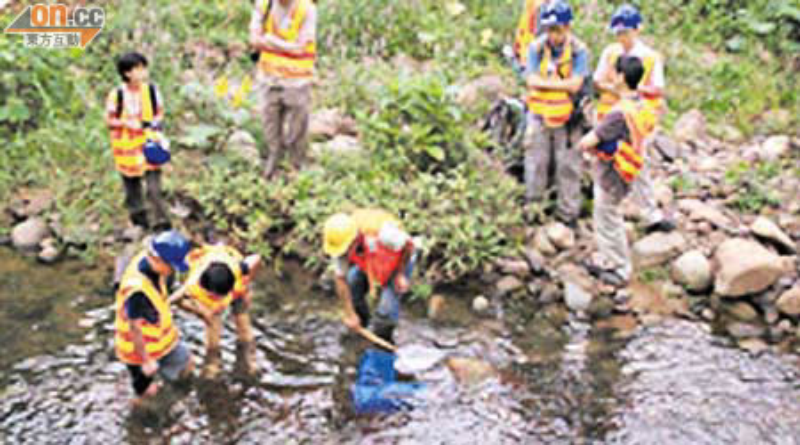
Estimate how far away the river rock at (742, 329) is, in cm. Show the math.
Opposite edges: (726, 330), (764, 330)
Physical size ≈ 29.4 cm
Apparent size = 764 - 726 = 38 px
Focal length ≈ 910 px
Depth = focal length * physical size / apparent size = 910 * 29.4 / 38 = 704.1 cm
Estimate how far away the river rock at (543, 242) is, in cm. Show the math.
Opposite edges: (537, 230), (553, 254)
Physical size ≈ 24.6 cm
Apparent size = sqrt((553 - 537)^2 + (254 - 230)^2) = 29 px
Depth = focal length * physical size / apparent size = 910 * 24.6 / 29 = 771.9 cm
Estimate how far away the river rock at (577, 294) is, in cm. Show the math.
Opposite edges: (573, 282), (573, 310)
Physical size ≈ 22.8 cm
Apparent size = 310 - 282 = 28 px
Depth = focal length * physical size / apparent size = 910 * 22.8 / 28 = 741.0 cm
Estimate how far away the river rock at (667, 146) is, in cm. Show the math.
Opposite edges: (655, 134), (675, 158)
Physical size ≈ 30.9 cm
Apparent size = sqrt((675 - 655)^2 + (158 - 134)^2) = 31 px
Depth = focal length * physical size / apparent size = 910 * 30.9 / 31 = 907.1 cm
